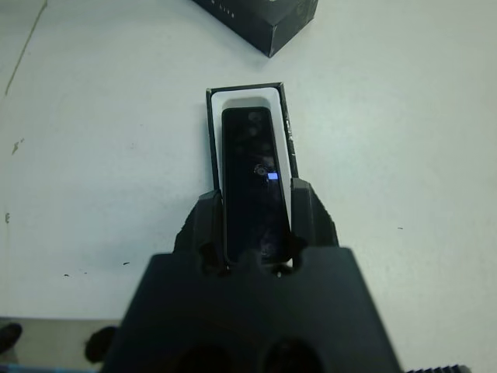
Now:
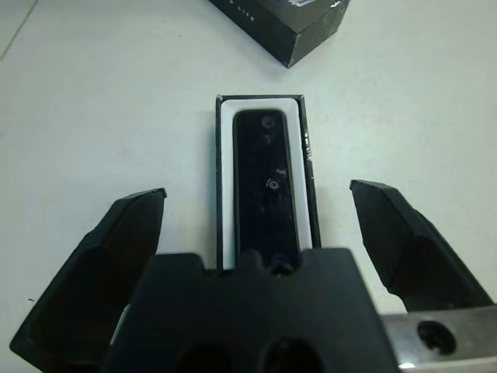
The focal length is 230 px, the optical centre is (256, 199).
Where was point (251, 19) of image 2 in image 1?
[232, 15]
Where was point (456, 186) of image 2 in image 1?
[428, 152]
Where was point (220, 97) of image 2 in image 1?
[210, 90]
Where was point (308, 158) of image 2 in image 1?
[290, 138]
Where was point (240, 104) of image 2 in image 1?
[227, 96]
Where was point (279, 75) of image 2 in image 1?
[262, 65]
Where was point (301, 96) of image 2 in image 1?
[280, 83]
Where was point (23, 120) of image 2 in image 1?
[41, 126]
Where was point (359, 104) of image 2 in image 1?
[337, 85]
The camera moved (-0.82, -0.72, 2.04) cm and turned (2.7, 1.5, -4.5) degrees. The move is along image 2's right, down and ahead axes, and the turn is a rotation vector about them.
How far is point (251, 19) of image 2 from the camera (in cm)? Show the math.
Match in image 1: (232, 15)
Lens distortion: small
Without the rotation = (232, 15) rotated by (-2.7, -1.5, 4.5) degrees = (240, 30)
Disparity in x = 240 - 251 = -11 px
Pixels from centre = 240 - 256 = -16 px
Depth = (focal length * move right - pixels from centre * move ahead) / disparity = (230 * (-0.82) - (-16) * 2.04) / (-11) = (-188.6 - (-32.64)) / (-11) = -155.96 / (-11) = 14.2 cm
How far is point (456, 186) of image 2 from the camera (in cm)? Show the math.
Match in image 1: (428, 152)
Lens distortion: small
Without the rotation = (428, 152) rotated by (-2.7, -1.5, 4.5) degrees = (420, 177)
Disparity in x = 420 - 456 = -36 px
Pixels from centre = 420 - 256 = 164 px
Depth = (focal length * move right - pixels from centre * move ahead) / disparity = (230 * (-0.82) - 164 * 2.04) / (-36) = (-188.6 - 334.56) / (-36) = -523.16 / (-36) = 14.5 cm
